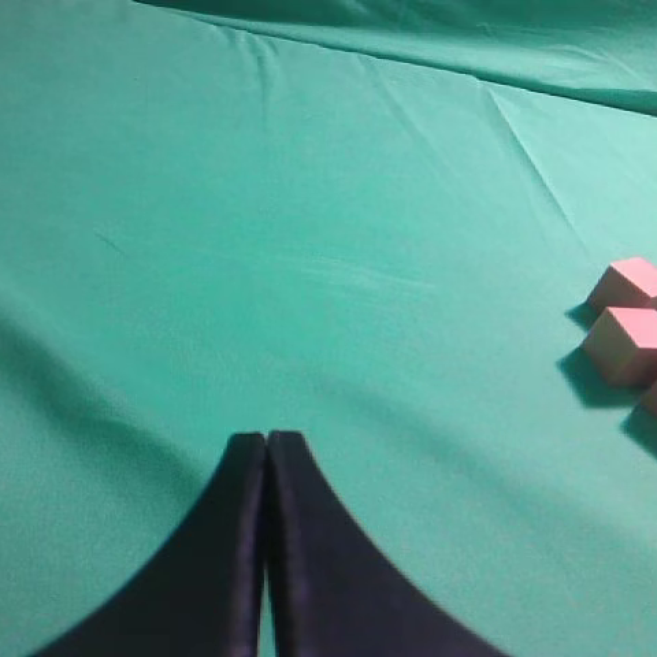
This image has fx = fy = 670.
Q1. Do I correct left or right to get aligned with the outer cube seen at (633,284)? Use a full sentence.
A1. Relative to the gripper, the outer cube seen at (633,284) is on the right.

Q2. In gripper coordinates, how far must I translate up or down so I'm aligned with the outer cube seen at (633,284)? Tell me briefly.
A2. Go 51 mm down.

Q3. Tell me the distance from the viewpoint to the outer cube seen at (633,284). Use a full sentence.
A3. From the lens, the outer cube seen at (633,284) is about 375 mm away.

